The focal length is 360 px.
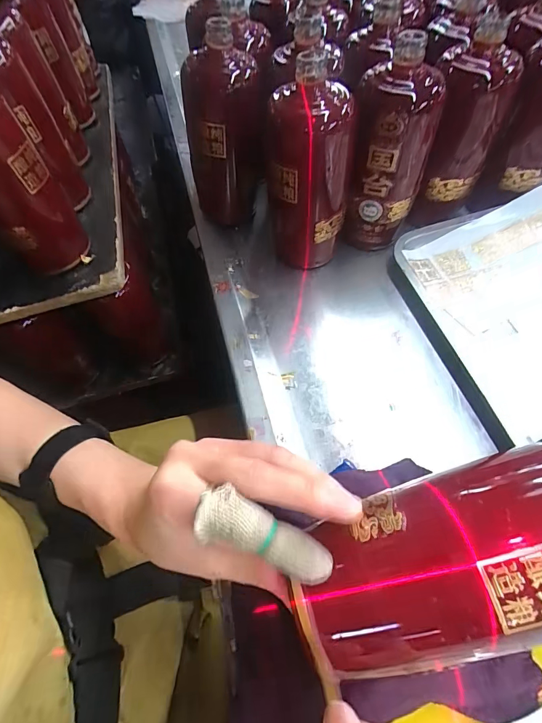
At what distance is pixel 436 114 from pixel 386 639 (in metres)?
0.416

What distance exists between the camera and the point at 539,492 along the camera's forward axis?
0.182 m

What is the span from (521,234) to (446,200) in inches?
3.80

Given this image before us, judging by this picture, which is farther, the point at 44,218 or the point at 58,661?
the point at 44,218

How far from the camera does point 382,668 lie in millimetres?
176

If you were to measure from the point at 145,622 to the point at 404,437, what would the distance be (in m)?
0.260

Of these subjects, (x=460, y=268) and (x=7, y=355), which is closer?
(x=460, y=268)

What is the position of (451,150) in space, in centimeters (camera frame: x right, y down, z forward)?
(20.1, -23.5, 40.6)

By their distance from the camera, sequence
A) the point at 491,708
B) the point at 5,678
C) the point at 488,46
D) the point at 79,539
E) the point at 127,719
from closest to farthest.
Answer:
the point at 5,678 → the point at 491,708 → the point at 127,719 → the point at 79,539 → the point at 488,46

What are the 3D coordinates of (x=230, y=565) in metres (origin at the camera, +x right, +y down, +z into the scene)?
(-0.023, 0.115, 0.205)

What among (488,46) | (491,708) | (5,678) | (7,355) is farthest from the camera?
(7,355)

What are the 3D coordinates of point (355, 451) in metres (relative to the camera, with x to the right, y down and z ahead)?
(0.073, 0.078, 0.315)

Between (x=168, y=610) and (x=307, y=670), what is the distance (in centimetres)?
14.2

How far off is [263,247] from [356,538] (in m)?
0.391

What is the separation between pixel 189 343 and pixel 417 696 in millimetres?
590

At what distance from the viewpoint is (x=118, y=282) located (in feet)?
1.316

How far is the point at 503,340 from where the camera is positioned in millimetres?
368

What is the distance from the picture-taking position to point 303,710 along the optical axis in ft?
0.639

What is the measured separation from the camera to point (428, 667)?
173 mm

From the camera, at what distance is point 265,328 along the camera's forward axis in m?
0.391

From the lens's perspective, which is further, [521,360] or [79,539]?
[521,360]

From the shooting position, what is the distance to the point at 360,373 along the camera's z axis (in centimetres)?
35.6

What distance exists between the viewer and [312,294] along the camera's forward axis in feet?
1.361
